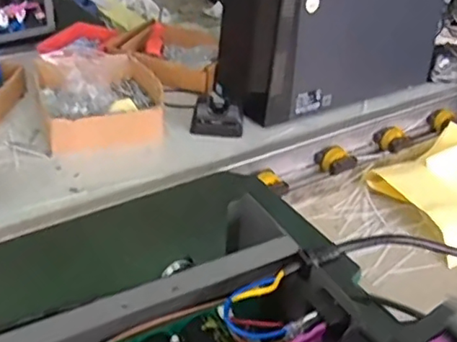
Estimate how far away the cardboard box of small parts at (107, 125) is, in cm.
94.7
